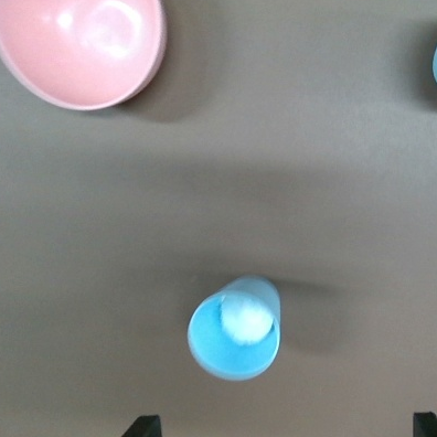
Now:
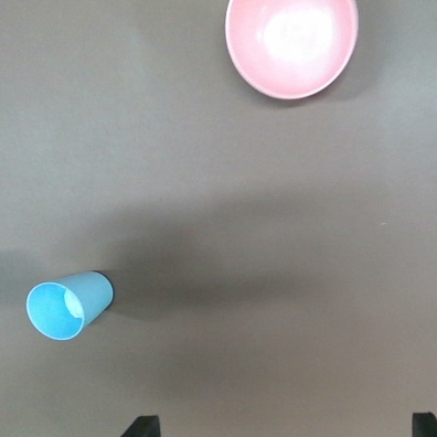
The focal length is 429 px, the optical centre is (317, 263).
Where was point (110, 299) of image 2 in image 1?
out of view
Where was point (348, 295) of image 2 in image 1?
[146, 353]
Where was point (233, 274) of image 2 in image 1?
[8, 303]
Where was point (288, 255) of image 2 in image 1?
[78, 293]
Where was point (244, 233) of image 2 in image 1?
[25, 256]
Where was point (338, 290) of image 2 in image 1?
[134, 346]
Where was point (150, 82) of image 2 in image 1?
out of view
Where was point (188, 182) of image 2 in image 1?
out of view
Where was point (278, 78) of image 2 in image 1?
[74, 77]
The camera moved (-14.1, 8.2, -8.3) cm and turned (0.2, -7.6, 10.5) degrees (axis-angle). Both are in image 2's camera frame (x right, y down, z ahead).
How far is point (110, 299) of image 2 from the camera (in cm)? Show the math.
Same point in image 1: out of view, so can't triangulate
Estimated depth ≈ 59.9 cm
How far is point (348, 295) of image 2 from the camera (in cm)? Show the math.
Same point in image 1: (146, 353)
Lens distortion: small
Without the rotation = (146, 353) rotated by (-0.2, 7.6, -10.5) degrees = (227, 374)
Disparity in x = 227 − 348 = -121 px
Pixels from centre = 227 − 317 = -90 px
Depth = (focal length × move right − pixels from centre × move ahead) ÷ disparity = (429 × (-14.1) − (-90) × (-8.3)) ÷ (-121) = (-6048.9 − 747) ÷ (-121) = -6795.9 ÷ (-121) = 56.2 cm
